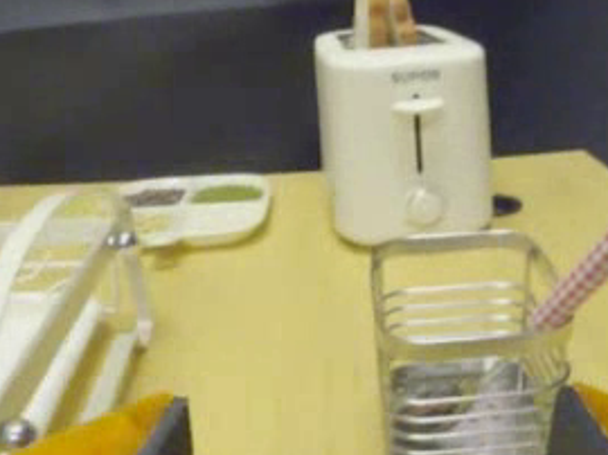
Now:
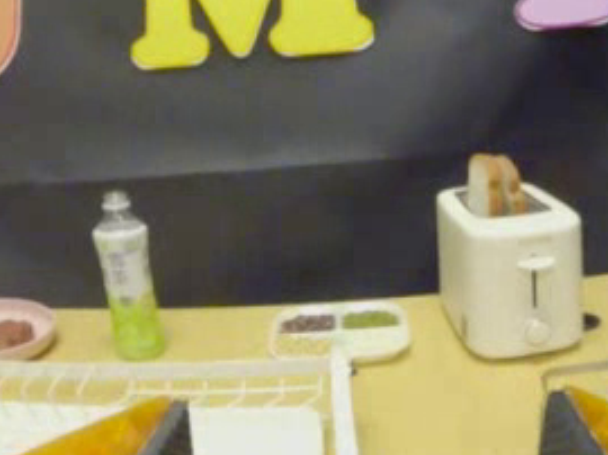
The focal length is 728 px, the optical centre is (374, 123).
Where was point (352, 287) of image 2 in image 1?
[229, 160]
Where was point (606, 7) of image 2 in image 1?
out of view
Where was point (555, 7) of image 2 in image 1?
out of view
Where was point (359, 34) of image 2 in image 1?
out of view
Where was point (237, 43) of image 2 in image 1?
out of view
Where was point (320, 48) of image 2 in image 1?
out of view
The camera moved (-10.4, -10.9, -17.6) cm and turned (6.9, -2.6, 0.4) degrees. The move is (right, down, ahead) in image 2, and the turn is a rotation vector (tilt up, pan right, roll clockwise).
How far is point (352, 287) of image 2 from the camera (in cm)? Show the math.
Match in image 1: (229, 160)
Lens distortion: too large to triangulate
Depth by eye ≈ 105.7 cm
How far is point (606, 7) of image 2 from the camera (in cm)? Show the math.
Match in image 1: out of view, so can't triangulate
Depth by eye ≈ 106.4 cm
